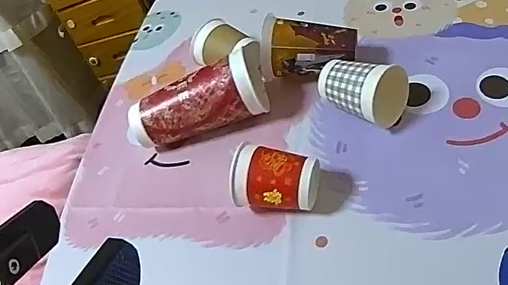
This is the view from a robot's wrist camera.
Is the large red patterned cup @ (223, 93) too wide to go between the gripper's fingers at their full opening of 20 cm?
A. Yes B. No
B
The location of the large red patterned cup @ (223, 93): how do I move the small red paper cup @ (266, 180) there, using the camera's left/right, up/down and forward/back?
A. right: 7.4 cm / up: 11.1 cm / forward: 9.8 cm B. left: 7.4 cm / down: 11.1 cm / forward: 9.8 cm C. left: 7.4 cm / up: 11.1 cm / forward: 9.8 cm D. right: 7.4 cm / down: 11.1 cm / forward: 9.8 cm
C
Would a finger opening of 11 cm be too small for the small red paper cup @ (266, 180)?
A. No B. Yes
A
